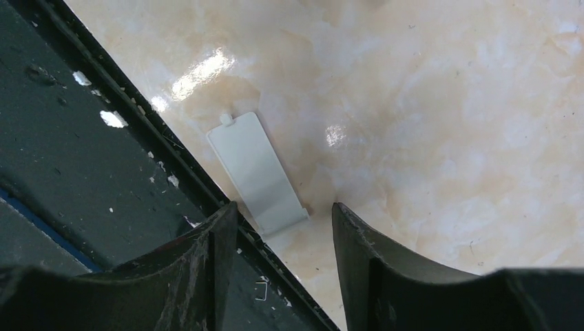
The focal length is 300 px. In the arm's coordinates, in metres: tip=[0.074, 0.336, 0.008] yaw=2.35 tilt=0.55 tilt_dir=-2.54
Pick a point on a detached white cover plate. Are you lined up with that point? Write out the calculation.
Detached white cover plate: at (237, 139)
Spot straight below the gripper: (284, 208)
Offset right in the image ≈ -0.021 m
Offset up in the image ≈ 0.036 m
Image right, in the arm's axes = (cos(yaw), sin(yaw)) = (cos(2.35), sin(2.35)) = (-0.703, 0.711)
Image up, in the arm's axes = (-sin(yaw), cos(yaw)) = (-0.711, -0.703)
Move = offset right × image right + offset up × image up = -0.021 × (-0.703, 0.711) + 0.036 × (-0.711, -0.703) = (-0.011, -0.040) m
Target = tip + move = (0.074, 0.336) + (-0.011, -0.040) = (0.063, 0.296) m
Distance to move = √((-0.011)² + (-0.040)²) = 0.041 m
Lined up (within 0.02 m)? 0.041 ≥ 0.02, so no
